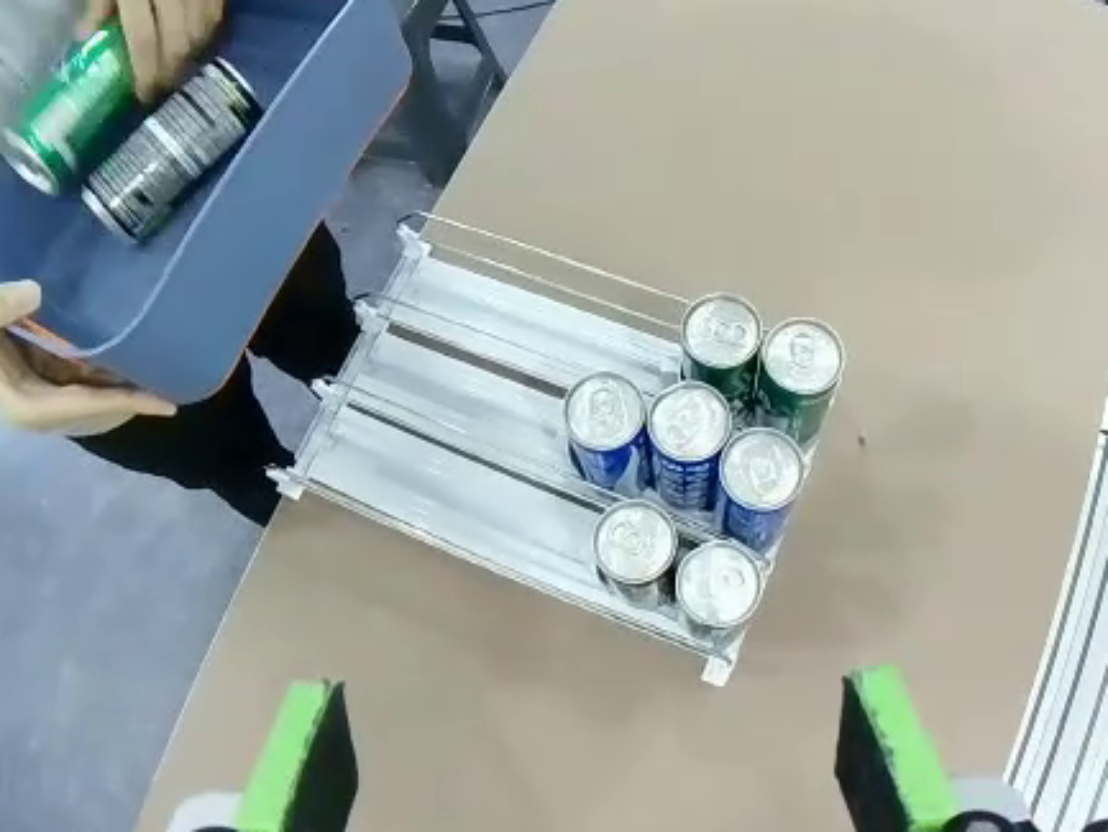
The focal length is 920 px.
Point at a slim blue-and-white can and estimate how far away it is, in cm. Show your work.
Location: (687, 426)
Endpoints: (651, 446), (722, 446)
Span in pixels = 722 - 651 = 71 px
True span ~ 4.3 cm
Depth = focal length * true span / span in pixels = 920 * 4.3 / 71 = 55.7 cm
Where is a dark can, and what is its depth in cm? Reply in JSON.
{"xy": [211, 116], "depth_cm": 48.3}
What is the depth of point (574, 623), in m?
0.66
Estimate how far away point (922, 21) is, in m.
0.82
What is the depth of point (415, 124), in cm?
171.9
